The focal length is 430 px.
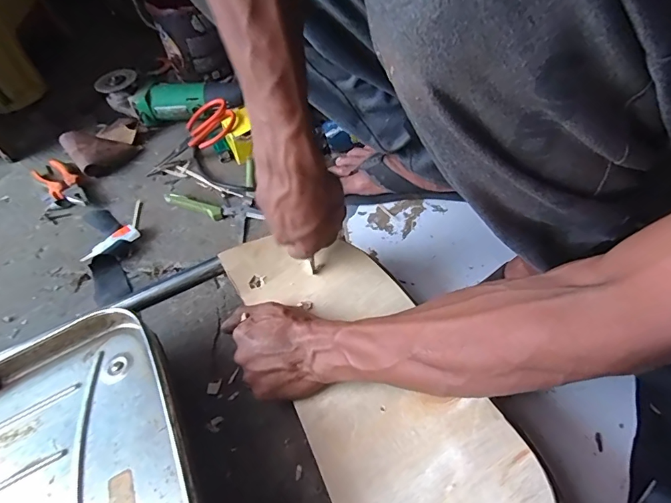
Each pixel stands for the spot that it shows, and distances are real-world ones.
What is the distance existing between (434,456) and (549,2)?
0.330m

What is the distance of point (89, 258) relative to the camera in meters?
0.582

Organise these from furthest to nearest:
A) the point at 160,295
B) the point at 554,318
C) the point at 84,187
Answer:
1. the point at 84,187
2. the point at 160,295
3. the point at 554,318

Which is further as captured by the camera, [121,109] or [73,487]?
[121,109]

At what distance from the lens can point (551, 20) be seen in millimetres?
162

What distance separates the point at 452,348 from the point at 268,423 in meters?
0.237

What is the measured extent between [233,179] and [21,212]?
328 millimetres

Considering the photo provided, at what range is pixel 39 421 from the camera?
390 millimetres

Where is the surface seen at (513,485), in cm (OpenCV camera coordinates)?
(13.0, 17.2, 31.8)

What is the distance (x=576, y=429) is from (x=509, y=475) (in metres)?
0.113

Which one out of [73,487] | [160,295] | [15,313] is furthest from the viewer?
[15,313]

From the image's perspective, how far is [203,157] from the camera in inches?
29.10

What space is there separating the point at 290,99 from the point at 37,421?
1.187 ft

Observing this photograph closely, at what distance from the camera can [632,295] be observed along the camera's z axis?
215 millimetres

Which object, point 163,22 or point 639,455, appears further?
point 163,22

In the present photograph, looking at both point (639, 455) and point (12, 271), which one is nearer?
point (639, 455)

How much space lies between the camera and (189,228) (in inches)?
24.59

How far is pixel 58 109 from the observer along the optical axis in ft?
2.753

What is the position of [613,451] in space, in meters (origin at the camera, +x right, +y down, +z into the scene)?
(0.239, 0.173, 0.374)

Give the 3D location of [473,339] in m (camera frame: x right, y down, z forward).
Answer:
(0.088, 0.056, 0.278)

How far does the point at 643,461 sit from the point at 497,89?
35.8cm

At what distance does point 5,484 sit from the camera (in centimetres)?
35.8

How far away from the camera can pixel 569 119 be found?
0.614ft
